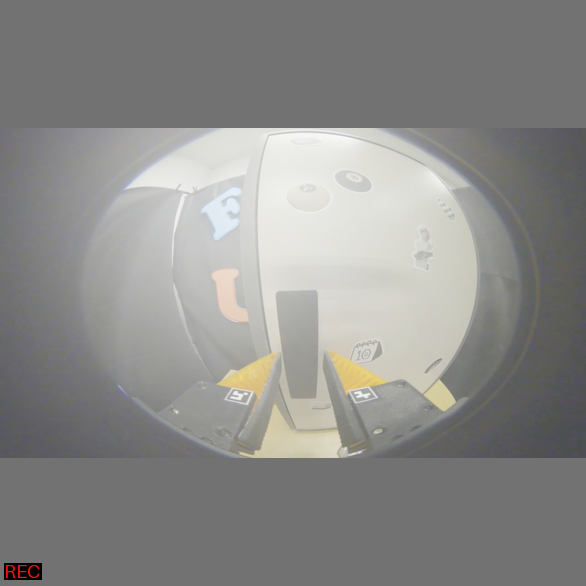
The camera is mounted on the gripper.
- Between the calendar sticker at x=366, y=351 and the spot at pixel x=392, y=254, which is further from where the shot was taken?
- The calendar sticker at x=366, y=351
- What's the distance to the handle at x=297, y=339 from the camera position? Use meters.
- 0.143 m
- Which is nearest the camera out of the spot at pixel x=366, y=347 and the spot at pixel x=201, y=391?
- The spot at pixel x=201, y=391
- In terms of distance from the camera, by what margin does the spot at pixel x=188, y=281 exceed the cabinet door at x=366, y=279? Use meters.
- 0.514 m
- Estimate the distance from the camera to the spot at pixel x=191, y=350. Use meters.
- 0.669 m
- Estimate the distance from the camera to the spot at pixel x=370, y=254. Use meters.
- 0.120 m
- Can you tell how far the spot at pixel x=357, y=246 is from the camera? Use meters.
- 0.119 m
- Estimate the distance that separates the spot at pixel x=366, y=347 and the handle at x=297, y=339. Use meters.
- 0.075 m
